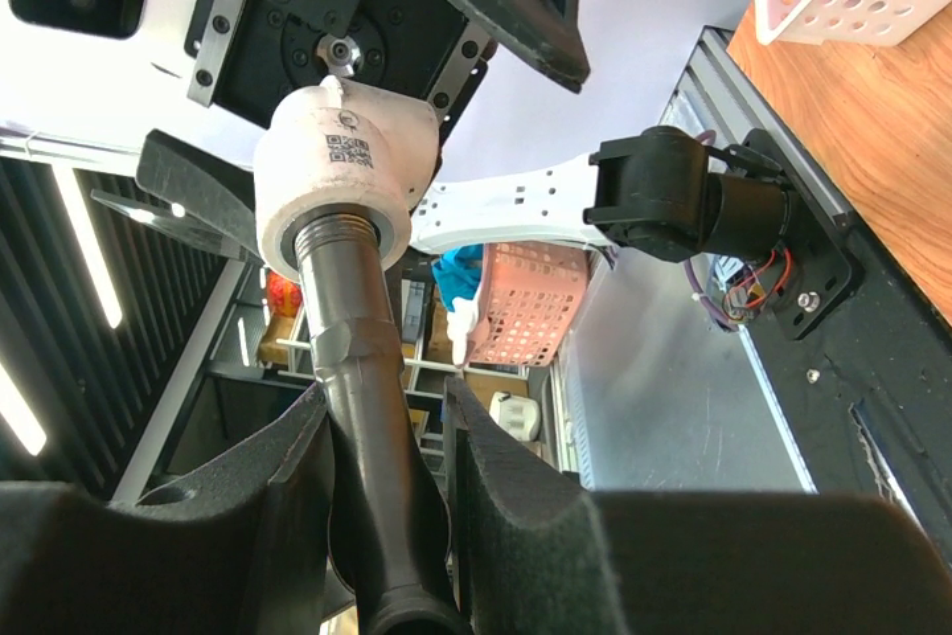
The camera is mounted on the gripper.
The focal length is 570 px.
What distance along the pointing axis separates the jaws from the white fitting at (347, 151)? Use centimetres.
3.4 cm
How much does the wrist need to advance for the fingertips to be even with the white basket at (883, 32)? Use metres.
0.281 m
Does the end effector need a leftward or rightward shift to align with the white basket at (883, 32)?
Right
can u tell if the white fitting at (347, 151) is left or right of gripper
Left
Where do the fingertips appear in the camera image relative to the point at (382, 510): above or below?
Above
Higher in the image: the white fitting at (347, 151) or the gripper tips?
The white fitting at (347, 151)
